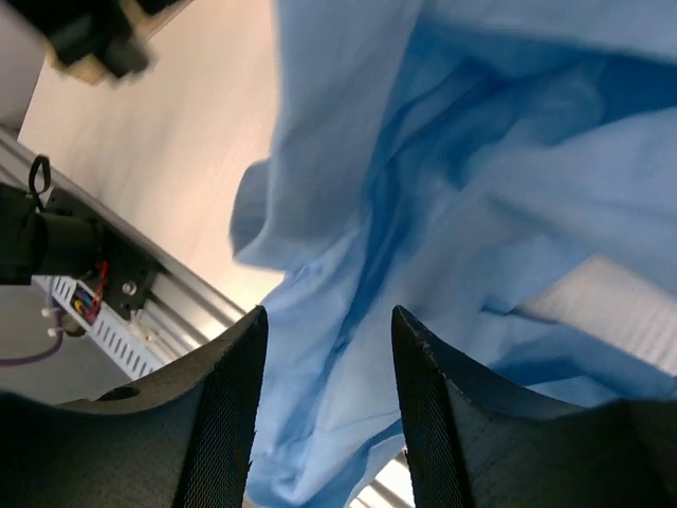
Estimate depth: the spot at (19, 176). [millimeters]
541 millimetres
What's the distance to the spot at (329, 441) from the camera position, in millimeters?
236 millimetres
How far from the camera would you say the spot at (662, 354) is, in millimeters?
231 millimetres
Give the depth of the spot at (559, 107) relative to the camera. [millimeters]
228 millimetres
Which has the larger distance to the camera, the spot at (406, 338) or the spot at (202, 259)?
the spot at (202, 259)
